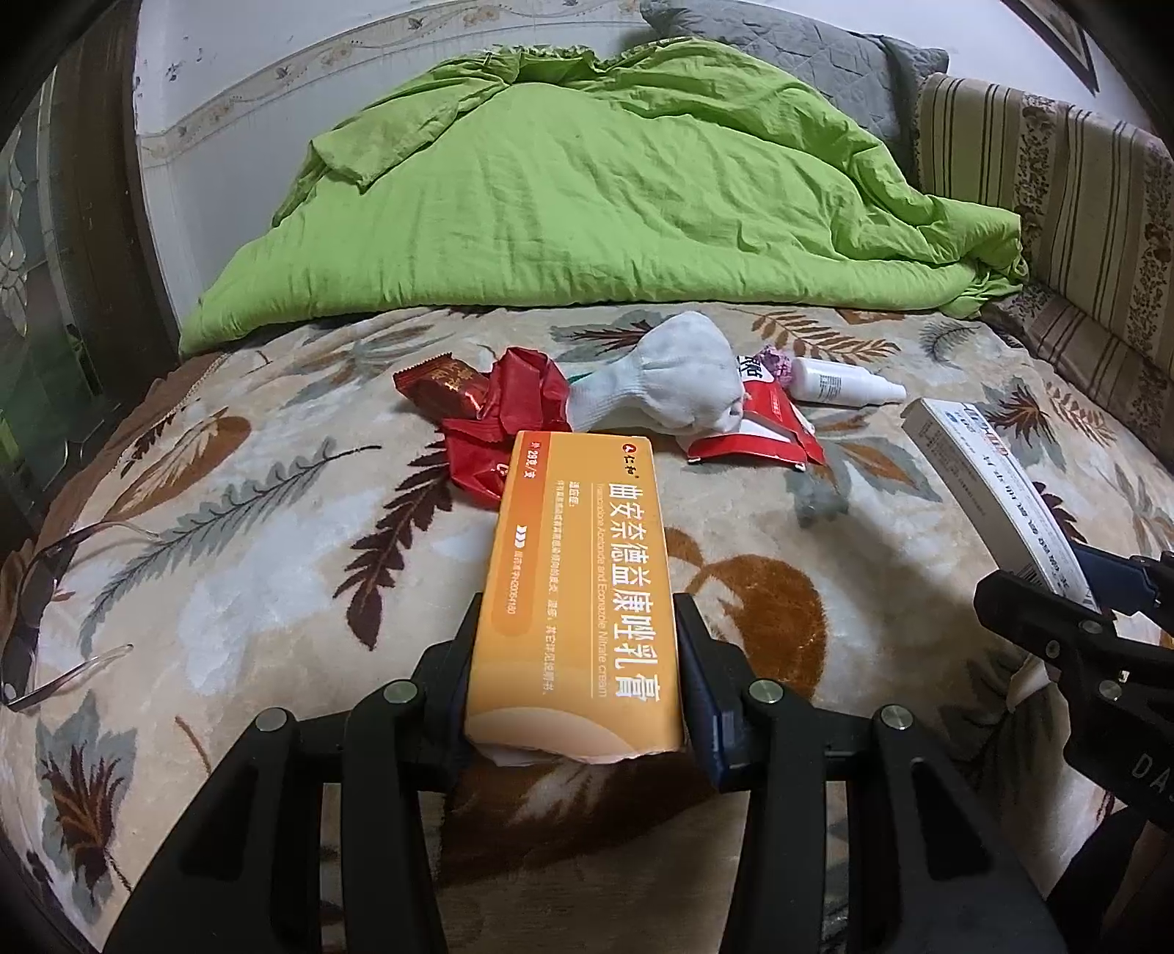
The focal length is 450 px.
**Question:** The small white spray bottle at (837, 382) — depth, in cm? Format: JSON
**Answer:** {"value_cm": 26.1}

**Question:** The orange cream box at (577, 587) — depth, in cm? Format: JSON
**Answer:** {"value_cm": 10.3}

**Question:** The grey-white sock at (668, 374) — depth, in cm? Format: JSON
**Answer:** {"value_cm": 20.7}

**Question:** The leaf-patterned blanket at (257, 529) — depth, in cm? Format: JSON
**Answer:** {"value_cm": 19.5}

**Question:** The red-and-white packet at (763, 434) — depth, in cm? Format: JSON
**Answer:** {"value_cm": 22.7}

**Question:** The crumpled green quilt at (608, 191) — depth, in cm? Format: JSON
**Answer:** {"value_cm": 45.7}

